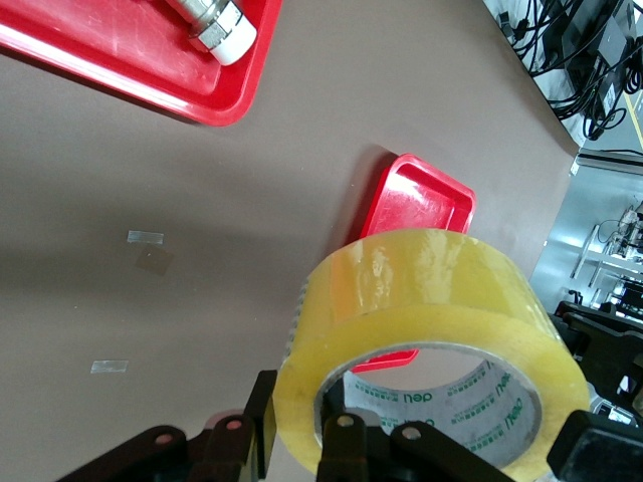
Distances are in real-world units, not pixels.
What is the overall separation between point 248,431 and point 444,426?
0.331ft

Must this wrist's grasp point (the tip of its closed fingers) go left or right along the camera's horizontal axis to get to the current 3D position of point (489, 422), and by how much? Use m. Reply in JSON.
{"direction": "right", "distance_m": 0.079}

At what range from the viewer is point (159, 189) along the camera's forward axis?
1.164 ft

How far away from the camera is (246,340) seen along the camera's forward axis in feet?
1.593

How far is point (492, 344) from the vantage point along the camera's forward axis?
0.372 ft

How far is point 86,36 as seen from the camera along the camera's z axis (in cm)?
28.4

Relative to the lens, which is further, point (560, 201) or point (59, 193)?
point (560, 201)

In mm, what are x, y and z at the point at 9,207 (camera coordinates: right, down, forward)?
(-234, -28, 287)

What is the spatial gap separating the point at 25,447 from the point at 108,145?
0.283 metres

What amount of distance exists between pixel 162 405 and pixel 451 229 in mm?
540

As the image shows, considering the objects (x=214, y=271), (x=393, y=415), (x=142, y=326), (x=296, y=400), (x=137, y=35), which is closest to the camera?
(x=296, y=400)

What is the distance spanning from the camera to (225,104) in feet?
1.159

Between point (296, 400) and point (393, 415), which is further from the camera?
point (393, 415)

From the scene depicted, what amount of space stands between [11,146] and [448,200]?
60.5 centimetres

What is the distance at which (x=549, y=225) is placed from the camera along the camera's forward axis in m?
1.109

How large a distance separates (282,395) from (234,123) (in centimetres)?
29.1

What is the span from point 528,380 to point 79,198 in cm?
33.7

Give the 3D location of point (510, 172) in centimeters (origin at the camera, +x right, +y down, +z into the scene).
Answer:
(39.9, -15.7, 83.0)

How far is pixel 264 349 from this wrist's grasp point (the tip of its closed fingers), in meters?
0.361

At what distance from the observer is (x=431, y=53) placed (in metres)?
0.542

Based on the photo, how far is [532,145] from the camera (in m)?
0.860

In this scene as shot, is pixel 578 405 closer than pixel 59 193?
Yes

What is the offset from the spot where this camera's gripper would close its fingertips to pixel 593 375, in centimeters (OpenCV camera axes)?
(21.6, 3.7, 13.1)

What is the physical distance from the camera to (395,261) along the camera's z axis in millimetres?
132

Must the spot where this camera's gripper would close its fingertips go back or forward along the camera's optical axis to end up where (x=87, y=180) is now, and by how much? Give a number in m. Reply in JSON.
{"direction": "forward", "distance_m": 0.150}

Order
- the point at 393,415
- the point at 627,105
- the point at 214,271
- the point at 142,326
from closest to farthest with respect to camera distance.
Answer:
the point at 393,415 < the point at 142,326 < the point at 214,271 < the point at 627,105

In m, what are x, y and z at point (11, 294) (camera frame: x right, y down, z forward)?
(-0.247, 0.039, 0.305)
